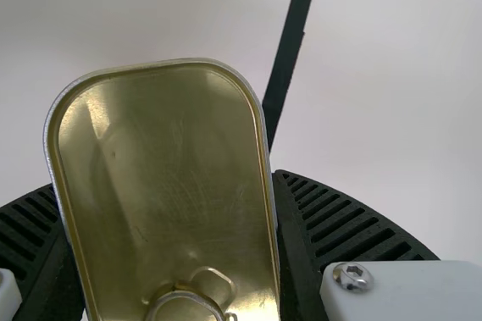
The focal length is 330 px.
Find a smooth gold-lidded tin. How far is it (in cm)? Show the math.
Pixel: (157, 148)
Edges: (66, 230), (273, 204)
Size in the image = √((273 - 66)² + (230 - 204)²) = 209 px
Real size ≈ 5.4 cm
Distance = focal length · real size / size in the image = 330 · 5.4 / 209 = 8.5 cm
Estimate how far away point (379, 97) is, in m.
0.303
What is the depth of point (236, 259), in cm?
9.0
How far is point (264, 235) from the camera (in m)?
0.090
